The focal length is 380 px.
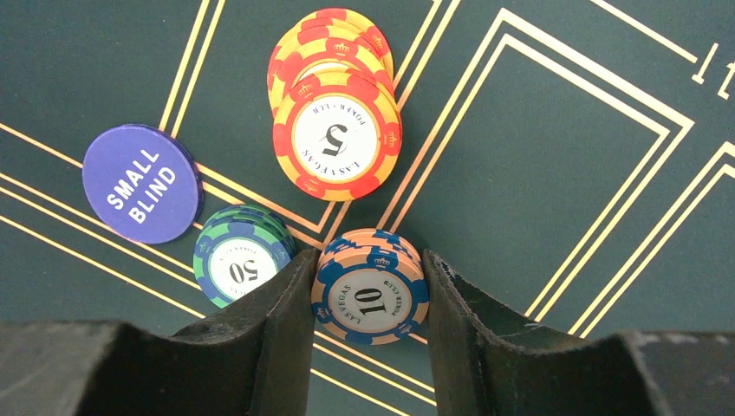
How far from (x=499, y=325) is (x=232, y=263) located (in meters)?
0.101

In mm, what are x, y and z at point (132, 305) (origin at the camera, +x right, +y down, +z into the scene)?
(-109, 41, 167)

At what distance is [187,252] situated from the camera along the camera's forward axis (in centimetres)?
15.7

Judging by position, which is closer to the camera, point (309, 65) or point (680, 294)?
point (309, 65)

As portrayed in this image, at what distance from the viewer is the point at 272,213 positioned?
0.148 m

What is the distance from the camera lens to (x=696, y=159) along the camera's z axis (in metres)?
0.133

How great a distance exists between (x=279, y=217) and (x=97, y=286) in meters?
0.092

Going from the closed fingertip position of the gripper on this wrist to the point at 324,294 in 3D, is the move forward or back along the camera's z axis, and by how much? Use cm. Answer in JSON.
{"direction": "back", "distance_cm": 2.2}

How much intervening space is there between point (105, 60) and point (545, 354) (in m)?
0.168

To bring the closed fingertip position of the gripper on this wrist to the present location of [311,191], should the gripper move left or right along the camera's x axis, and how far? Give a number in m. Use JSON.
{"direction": "left", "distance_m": 0.018}

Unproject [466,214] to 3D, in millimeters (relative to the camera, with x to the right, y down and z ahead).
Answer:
(35, 0, 144)

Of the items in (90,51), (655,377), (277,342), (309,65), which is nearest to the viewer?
(655,377)

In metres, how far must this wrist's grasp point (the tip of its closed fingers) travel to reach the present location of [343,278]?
0.026

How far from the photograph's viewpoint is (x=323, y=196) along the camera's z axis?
0.122 m

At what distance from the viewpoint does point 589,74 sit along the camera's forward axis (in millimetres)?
127

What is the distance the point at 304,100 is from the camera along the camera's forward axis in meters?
0.113

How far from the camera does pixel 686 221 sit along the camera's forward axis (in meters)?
0.139

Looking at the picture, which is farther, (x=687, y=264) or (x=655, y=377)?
(x=687, y=264)

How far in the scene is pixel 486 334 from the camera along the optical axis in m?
0.072

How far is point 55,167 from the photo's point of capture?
150 mm

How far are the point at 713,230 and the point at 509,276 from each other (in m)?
0.076

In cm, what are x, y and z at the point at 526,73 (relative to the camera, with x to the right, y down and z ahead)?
(5.2, -4.8, 12.8)

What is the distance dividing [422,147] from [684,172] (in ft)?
0.310

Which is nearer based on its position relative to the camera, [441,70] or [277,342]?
[277,342]

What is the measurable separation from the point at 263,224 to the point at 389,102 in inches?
2.58

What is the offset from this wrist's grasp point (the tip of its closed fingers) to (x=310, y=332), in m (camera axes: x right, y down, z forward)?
(-0.019, 0.012, -0.027)

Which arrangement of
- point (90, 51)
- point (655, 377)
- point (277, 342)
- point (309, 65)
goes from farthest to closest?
point (90, 51)
point (309, 65)
point (277, 342)
point (655, 377)
